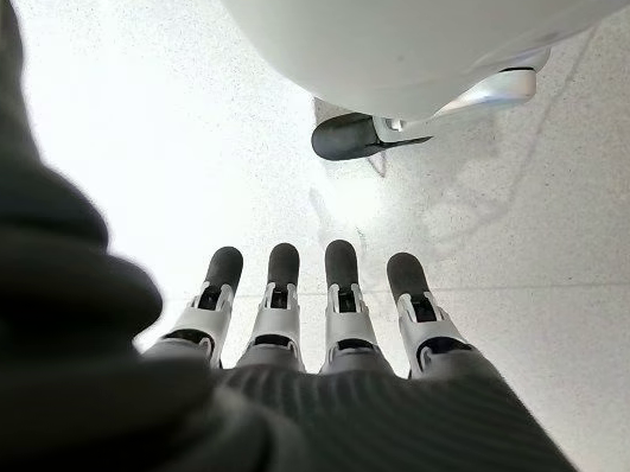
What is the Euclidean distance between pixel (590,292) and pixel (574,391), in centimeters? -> 13.4
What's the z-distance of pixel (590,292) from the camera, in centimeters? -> 52.8
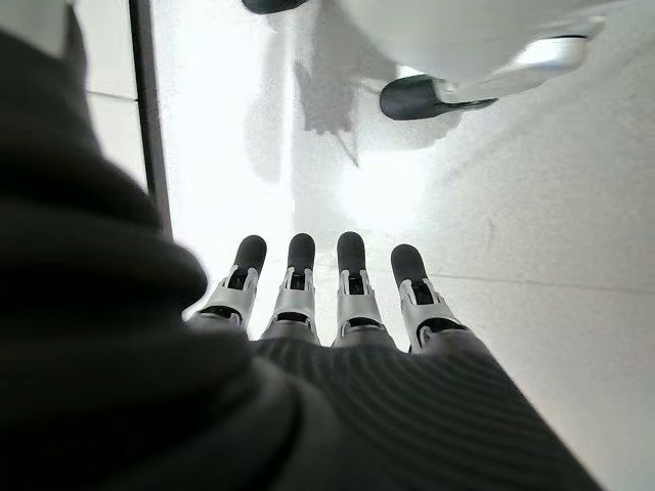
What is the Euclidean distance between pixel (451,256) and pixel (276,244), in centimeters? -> 32.8
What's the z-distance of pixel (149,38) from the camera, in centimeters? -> 55.3
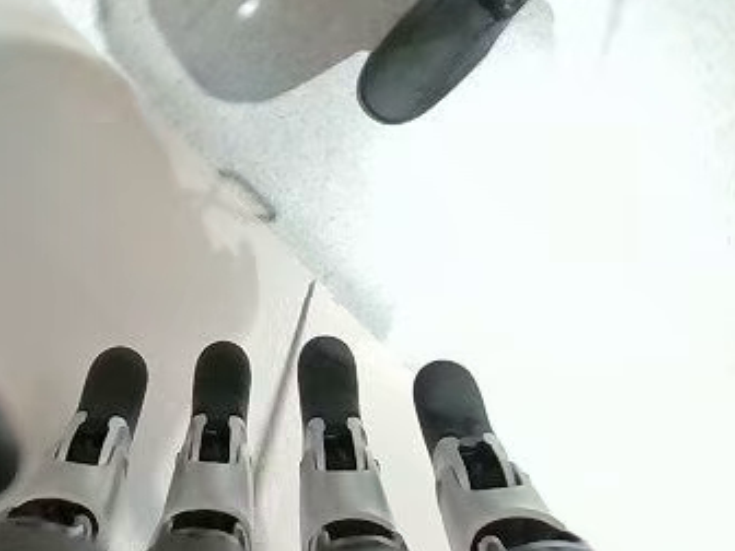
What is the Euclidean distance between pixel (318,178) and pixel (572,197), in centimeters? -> 20.0
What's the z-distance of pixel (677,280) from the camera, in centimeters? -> 63.0
